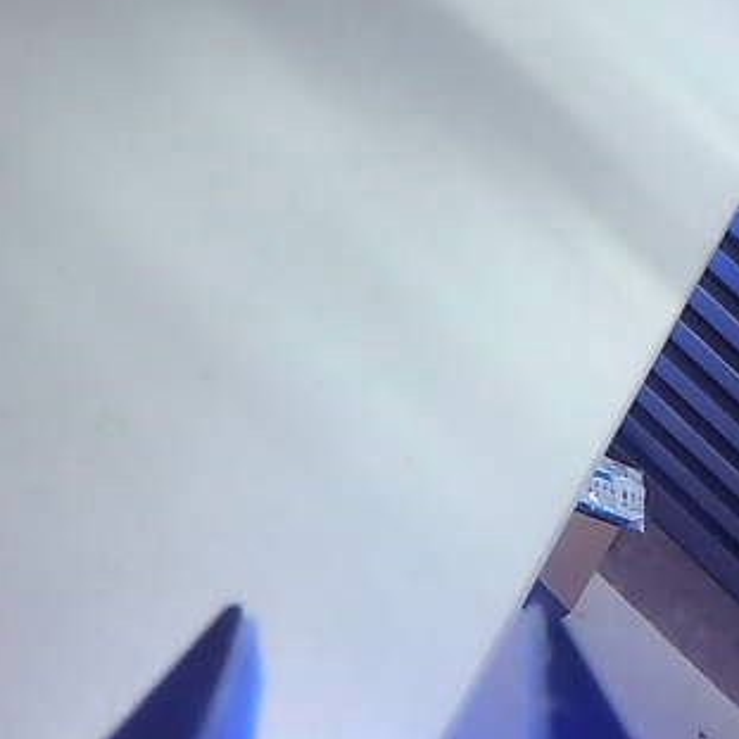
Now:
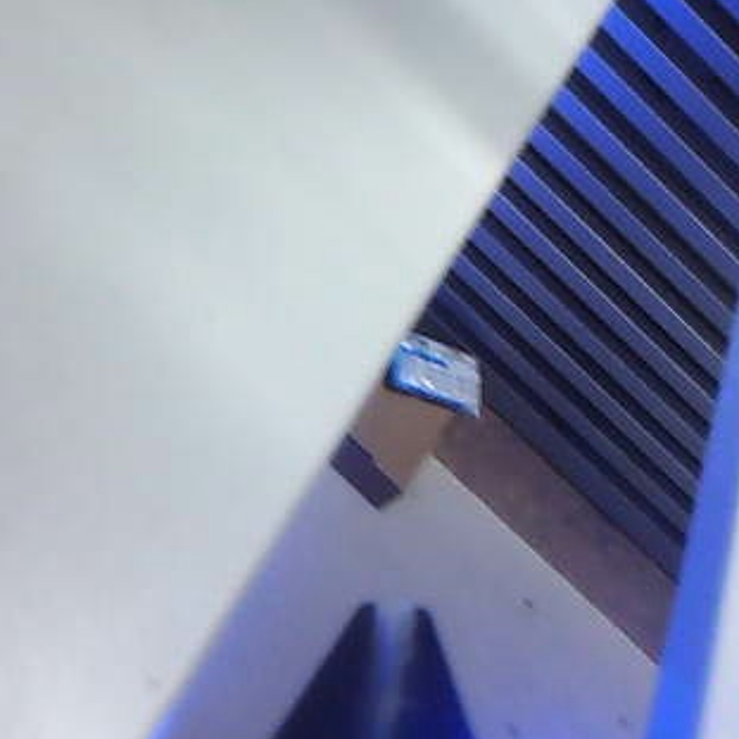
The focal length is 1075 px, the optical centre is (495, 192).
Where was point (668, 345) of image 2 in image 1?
out of view
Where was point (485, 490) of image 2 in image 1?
[657, 613]
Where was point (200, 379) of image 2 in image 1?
[405, 517]
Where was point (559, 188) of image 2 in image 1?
[727, 300]
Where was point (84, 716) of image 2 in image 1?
out of view
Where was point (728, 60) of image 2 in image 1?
out of view
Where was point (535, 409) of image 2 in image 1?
[708, 528]
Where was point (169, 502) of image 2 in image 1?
[380, 638]
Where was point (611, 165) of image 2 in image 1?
out of view
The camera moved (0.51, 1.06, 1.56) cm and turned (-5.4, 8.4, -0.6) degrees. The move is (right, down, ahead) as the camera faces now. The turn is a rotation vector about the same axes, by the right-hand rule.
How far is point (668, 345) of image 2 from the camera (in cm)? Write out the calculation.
In image 1: out of view, so can't triangulate
Estimated depth ~ 111.4 cm
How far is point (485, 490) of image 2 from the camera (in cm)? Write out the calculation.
In image 1: (657, 613)
Lens distortion: small
Corrected for the turn = (657, 613) rotated by (5.4, -8.4, 0.6) degrees = (492, 497)
Disparity in x = 492 - 485 = 7 px, too small to triangulate
Estimated depth ~ 117.1 cm
